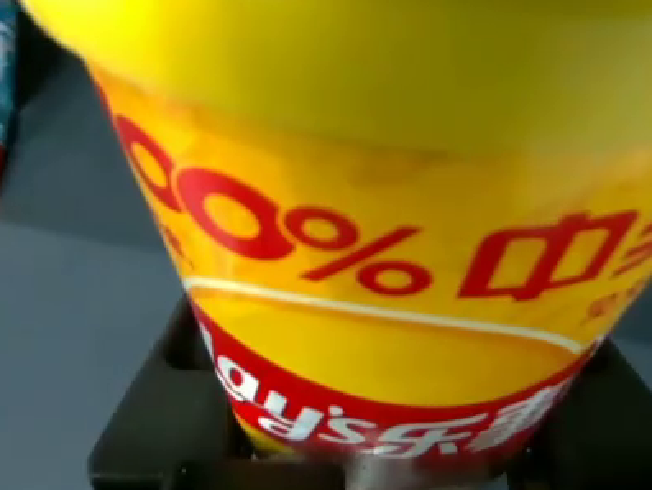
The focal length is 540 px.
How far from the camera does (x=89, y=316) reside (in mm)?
268

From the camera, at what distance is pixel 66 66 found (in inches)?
15.08

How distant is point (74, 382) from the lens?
24.8 cm

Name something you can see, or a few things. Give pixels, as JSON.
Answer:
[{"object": "can", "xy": [422, 180]}]

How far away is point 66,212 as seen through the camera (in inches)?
12.06

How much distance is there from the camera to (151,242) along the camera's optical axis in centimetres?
29.3

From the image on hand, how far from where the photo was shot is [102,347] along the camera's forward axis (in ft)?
0.846

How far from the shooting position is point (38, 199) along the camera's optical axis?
31.3 cm

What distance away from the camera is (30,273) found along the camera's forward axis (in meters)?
0.283

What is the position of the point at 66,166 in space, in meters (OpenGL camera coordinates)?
(-0.160, 0.048, -0.328)

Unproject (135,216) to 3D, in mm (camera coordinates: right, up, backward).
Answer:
(-108, 16, -303)
